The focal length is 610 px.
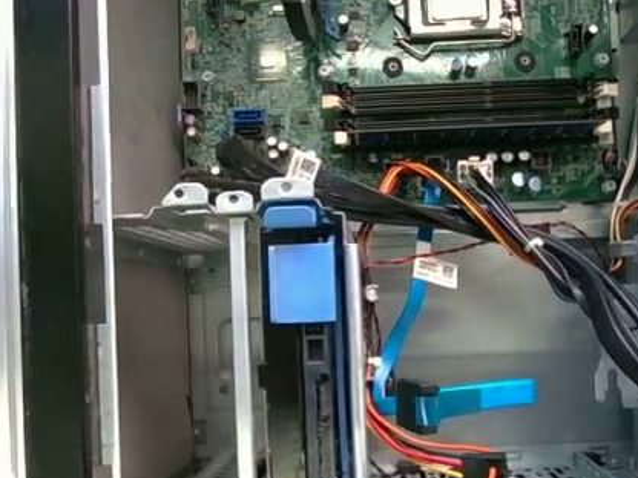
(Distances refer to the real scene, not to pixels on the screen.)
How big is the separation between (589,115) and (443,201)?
0.318 ft

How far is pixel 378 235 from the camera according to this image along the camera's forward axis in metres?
0.33

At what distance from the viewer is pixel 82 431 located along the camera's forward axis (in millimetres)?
187

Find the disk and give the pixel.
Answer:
(307, 403)

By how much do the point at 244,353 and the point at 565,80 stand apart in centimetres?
24.2

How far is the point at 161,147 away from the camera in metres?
0.32

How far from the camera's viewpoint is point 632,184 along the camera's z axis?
1.057 ft

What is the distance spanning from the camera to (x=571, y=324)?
1.129 ft

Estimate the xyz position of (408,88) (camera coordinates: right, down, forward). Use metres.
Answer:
(0.050, -0.083, 0.341)

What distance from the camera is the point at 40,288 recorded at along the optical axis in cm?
19.1

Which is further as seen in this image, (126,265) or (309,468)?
(126,265)

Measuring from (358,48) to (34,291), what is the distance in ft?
0.76

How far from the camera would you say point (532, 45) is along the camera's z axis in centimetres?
34.4

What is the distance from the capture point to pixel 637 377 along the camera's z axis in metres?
0.22

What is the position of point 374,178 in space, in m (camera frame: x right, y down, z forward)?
(0.032, -0.034, 0.344)

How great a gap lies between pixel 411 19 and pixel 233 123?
11.5cm

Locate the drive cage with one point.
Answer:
(232, 373)

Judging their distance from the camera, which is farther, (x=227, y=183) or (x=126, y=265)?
(x=227, y=183)

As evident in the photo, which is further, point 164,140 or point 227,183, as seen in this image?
point 164,140
